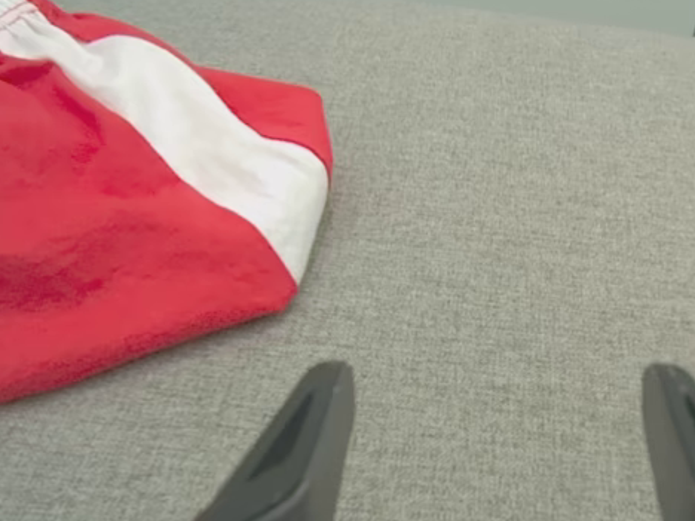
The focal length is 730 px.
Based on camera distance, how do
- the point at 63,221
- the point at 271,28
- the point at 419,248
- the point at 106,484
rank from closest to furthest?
the point at 106,484, the point at 63,221, the point at 419,248, the point at 271,28

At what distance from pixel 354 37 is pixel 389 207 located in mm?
144

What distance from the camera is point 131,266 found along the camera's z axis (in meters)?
0.19

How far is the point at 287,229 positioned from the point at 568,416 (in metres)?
0.09

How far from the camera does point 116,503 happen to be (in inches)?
6.47

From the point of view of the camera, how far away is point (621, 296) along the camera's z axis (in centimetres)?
20.4

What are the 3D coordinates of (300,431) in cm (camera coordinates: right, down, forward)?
(-0.6, 2.1, 9.1)

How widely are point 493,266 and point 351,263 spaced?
42mm

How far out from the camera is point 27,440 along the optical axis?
17.8 cm

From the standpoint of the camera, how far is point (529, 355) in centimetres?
18.9

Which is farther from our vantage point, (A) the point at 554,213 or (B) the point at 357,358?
(A) the point at 554,213

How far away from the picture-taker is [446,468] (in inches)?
6.48

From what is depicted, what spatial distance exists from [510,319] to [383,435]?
0.05m

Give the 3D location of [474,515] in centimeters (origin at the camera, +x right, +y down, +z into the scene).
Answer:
(2.8, 5.7, 15.6)

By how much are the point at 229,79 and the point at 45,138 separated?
2.44 inches

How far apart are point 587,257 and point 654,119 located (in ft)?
0.34

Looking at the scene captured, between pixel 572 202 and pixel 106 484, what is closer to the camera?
pixel 106 484

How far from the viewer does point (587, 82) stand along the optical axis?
0.32 meters

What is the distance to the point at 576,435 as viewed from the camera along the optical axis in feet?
0.56

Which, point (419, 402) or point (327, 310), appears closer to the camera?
point (419, 402)

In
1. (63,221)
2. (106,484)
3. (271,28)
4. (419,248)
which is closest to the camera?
(106,484)

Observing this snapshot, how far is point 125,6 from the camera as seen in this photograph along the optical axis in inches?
15.61

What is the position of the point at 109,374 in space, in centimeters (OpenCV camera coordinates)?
(-5.9, 2.9, 19.1)
